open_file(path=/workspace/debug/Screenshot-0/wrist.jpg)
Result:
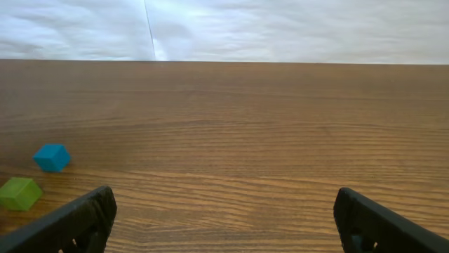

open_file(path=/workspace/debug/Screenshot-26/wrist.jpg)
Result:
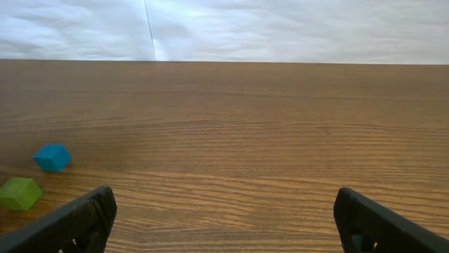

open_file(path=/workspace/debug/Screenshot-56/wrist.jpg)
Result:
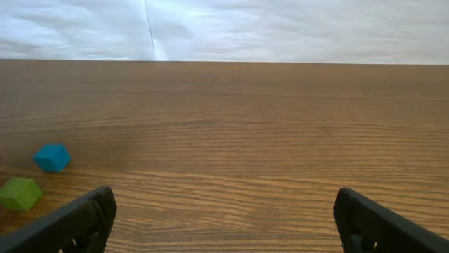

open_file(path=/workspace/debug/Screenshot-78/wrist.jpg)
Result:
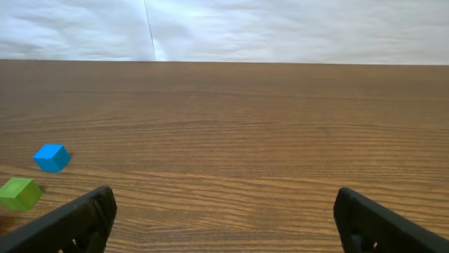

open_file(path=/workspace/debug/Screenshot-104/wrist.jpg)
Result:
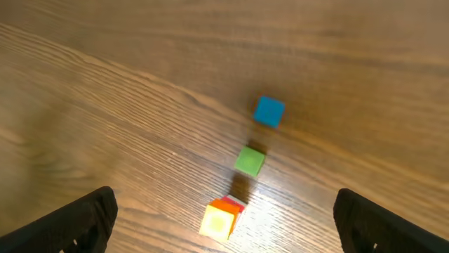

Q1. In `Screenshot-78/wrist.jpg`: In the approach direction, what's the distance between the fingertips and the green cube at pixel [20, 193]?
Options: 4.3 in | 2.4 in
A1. 4.3 in

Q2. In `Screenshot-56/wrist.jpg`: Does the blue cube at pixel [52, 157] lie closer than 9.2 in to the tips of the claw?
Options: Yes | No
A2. No

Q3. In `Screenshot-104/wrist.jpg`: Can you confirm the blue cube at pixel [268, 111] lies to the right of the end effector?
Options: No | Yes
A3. Yes

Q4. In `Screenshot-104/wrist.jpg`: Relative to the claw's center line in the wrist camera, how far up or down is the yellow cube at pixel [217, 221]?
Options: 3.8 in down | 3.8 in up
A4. 3.8 in down

